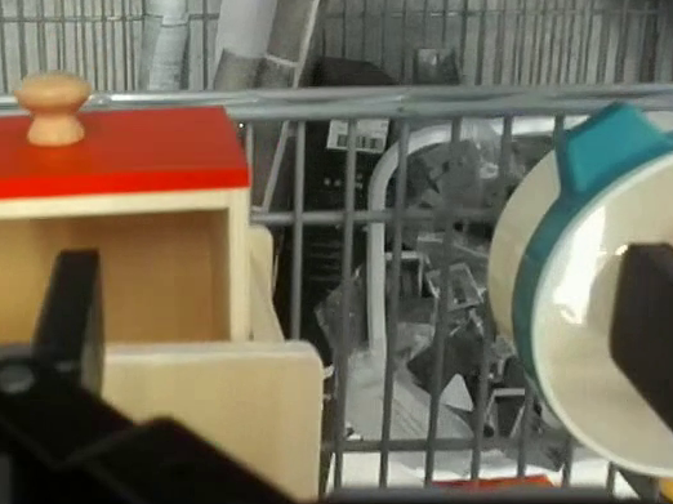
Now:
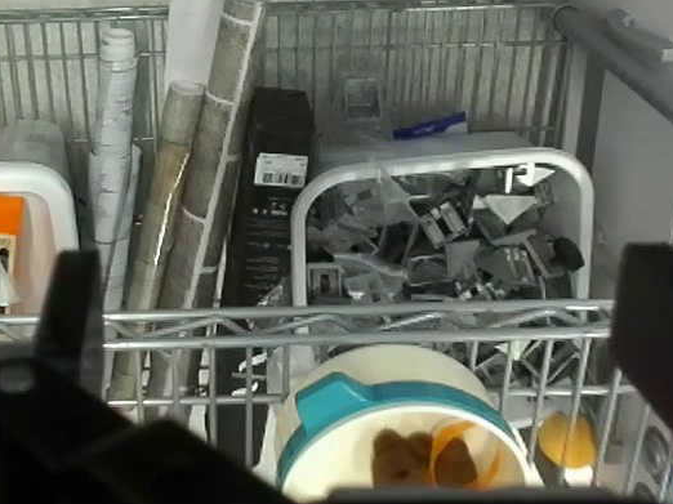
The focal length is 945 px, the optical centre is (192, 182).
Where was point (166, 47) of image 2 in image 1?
[221, 6]
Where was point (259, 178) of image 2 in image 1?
[333, 141]
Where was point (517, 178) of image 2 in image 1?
hidden
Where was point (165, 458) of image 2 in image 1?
on the gripper
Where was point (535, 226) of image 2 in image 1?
hidden
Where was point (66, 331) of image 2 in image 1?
on the gripper
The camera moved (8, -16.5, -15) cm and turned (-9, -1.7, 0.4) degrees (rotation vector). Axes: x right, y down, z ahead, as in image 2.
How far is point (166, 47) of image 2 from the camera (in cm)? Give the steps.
Same point in image 1: (221, 6)
Lens distortion: small
Corrected for the turn = (221, 6) rotated by (9, 1.7, -0.4) degrees = (249, -154)
Parallax in y = -154 − 47 = -201 px
Pixels from centre = -154 − 182 = -336 px
Depth = (focal length × move down − pixels from centre × move ahead) ÷ parallax = (945 × (-16.5) − (-336) × (-15)) ÷ (-201) = (-15592.5 − 5040) ÷ (-201) = -20632.5 ÷ (-201) = 102.6 cm
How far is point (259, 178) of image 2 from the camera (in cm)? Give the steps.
Same point in image 1: (333, 141)
Lens distortion: small
Corrected for the turn = (333, 141) rotated by (9, 1.7, -0.4) degrees = (364, -12)
Parallax in y = -12 − 178 = -190 px
Pixels from centre = -12 − 182 = -194 px
Depth = (focal length × move down − pixels from centre × move ahead) ÷ parallax = (945 × (-16.5) − (-194) × (-15)) ÷ (-190) = (-15592.5 − 2910) ÷ (-190) = -18502.5 ÷ (-190) = 97.4 cm
